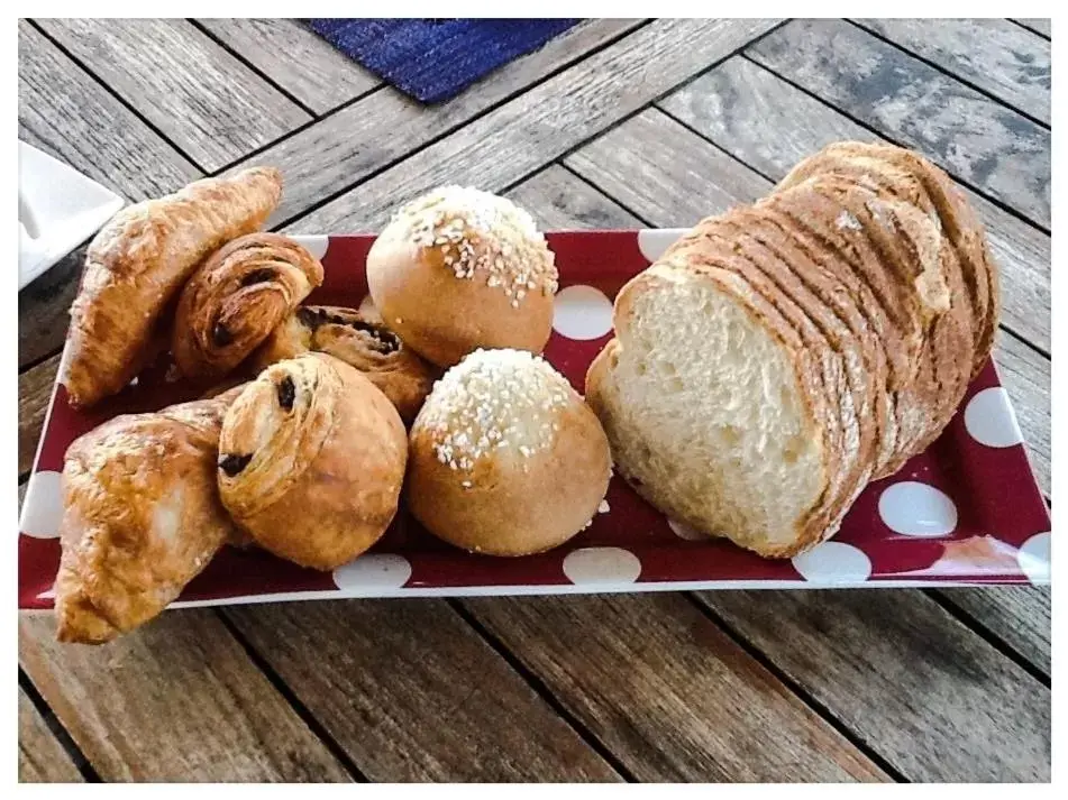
Input: Give the depth of the golden brown pastry located at (138, 516) relative to the camera. Use cm. Roughly is fine. Answer in a sentence.
Output: The golden brown pastry located at (138, 516) sits about 60 cm away.
Input: Report the depth value at the red serving tray located at (632, 536). Use cm. Roughly is fine. Tell me briefly.
Output: Depth: 68 cm.
Input: Calculate the distance from the blue fabric placemat located at (436, 48) to the golden brown pastry located at (138, 516). Use cm. Roughly is fine. Answer in a sentence.
Output: I'd say 42 cm.
Input: The white bread slice located at (717, 408) is how far from the red serving tray located at (632, 536) (cm)? Roughly is fine. Tell me briefly.
Output: Just about 6 cm.
Input: Guess how far the blue fabric placemat located at (436, 48) is from the lens. Use cm. Roughly is fine. Answer in a sentence.
Output: It's roughly 93 cm from the lens.
